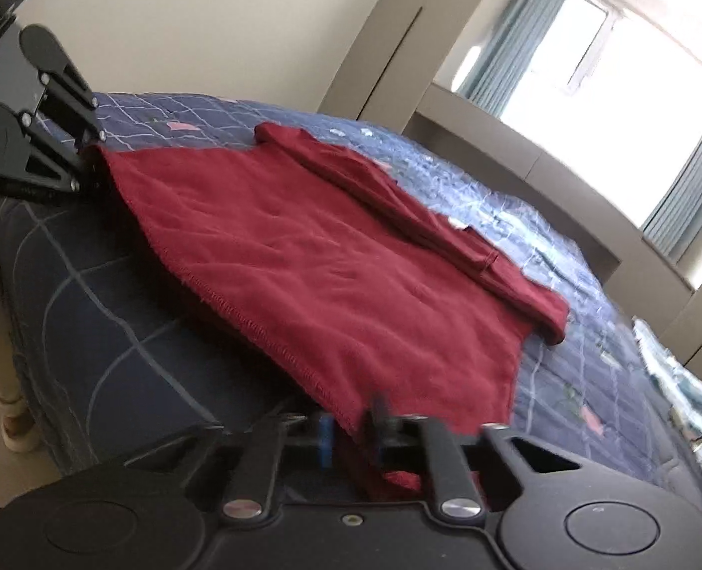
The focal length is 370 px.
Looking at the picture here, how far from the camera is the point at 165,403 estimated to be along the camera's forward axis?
14.1 cm

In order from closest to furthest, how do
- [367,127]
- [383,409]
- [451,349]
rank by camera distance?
[383,409] → [451,349] → [367,127]

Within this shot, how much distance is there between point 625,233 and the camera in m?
1.52

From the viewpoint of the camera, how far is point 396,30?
175.5cm

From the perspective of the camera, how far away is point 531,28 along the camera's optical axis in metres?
1.75

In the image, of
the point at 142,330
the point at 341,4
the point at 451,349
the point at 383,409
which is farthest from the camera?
the point at 341,4

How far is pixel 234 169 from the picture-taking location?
370 mm

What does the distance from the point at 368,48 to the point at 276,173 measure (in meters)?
1.92

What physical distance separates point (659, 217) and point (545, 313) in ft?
7.24

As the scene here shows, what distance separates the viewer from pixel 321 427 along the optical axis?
9.8 centimetres

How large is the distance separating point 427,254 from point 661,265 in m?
1.86

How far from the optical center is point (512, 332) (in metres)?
0.35

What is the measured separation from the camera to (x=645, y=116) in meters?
1.68

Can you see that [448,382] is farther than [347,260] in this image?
No

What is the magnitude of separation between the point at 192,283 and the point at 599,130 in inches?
102.70

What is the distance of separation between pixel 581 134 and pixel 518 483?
2596 mm

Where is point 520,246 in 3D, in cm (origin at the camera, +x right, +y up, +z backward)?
(36.3, 8.7, -74.0)

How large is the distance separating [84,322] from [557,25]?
2.92 m

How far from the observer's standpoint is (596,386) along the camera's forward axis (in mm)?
373

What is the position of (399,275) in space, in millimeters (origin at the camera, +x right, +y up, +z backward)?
(42, 9, -322)

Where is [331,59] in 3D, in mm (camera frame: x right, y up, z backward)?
(-114, 1297, -1849)

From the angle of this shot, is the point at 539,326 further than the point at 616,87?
No

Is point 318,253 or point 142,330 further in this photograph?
point 318,253
